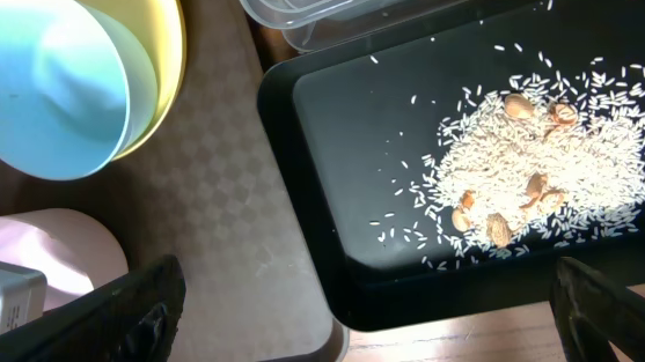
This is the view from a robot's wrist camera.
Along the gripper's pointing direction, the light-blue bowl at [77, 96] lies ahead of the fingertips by 194 millimeters.
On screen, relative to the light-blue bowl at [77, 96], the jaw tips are lower.
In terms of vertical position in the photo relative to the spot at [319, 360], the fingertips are further up.
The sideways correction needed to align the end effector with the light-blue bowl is 212 millimeters left.
